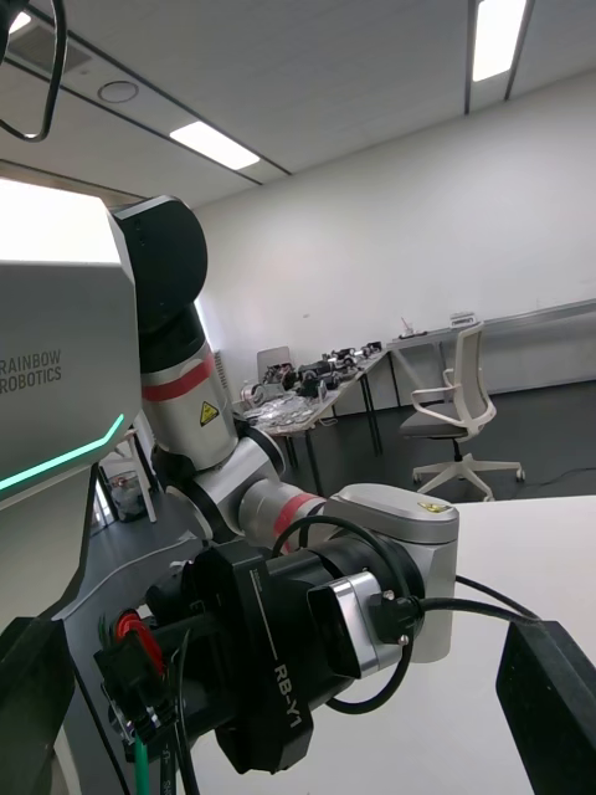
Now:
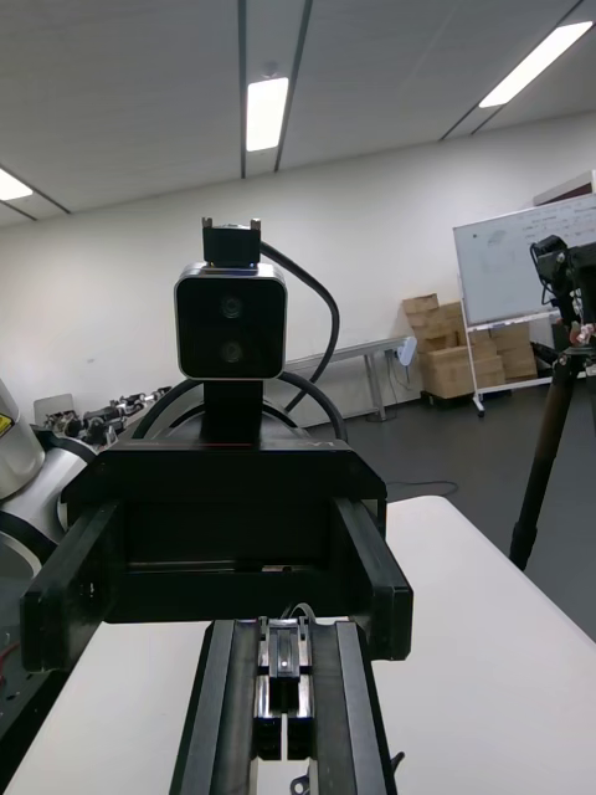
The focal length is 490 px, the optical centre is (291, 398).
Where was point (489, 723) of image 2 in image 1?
out of view
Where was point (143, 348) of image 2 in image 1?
[355, 303]
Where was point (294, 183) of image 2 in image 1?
[529, 110]
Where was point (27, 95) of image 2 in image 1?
[257, 67]
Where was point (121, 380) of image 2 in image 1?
[333, 334]
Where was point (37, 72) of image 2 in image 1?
[266, 43]
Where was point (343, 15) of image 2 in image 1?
out of view
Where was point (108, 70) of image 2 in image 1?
[330, 24]
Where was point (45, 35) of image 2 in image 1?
[274, 5]
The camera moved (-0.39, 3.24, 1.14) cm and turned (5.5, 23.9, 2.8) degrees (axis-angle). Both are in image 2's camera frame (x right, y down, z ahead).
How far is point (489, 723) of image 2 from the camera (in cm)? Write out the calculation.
In image 1: out of view, so can't triangulate
Estimated depth ~ 50.6 cm
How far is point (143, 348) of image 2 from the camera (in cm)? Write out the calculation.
In image 1: (355, 303)
Lens distortion: small
Without the rotation = (355, 303) rotated by (-5.5, -23.9, -2.8) degrees = (143, 351)
Shift in y = 351 - 348 = 3 px, too small to triangulate
Estimated depth ~ 455.5 cm
